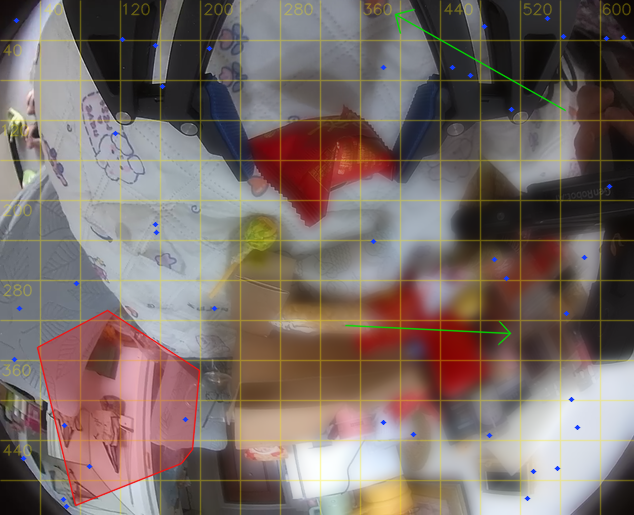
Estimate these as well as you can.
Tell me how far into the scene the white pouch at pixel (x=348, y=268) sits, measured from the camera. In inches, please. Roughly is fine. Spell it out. Eight inches.
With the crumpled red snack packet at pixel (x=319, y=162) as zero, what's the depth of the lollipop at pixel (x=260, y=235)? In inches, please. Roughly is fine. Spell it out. Three inches.
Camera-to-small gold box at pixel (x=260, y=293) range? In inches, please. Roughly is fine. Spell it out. Seven inches.
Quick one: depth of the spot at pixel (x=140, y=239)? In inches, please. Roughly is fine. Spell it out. Seven inches.
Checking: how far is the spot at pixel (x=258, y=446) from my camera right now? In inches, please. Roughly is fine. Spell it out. Eighteen inches.
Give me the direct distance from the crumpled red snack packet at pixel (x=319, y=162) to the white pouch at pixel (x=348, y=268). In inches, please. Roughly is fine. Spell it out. Five inches.
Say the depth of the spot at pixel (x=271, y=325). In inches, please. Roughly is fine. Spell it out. Nine inches.
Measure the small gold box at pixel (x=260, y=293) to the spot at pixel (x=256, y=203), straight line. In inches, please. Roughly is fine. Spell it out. Three inches.
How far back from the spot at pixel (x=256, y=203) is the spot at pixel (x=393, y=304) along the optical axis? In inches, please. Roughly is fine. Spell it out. Three inches.
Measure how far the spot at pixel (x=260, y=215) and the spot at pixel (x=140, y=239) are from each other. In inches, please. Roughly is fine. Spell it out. Five inches.
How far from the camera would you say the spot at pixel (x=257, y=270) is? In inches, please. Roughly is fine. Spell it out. Seven inches.
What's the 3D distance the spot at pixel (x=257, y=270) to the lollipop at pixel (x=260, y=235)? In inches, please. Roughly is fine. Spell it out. One inch.
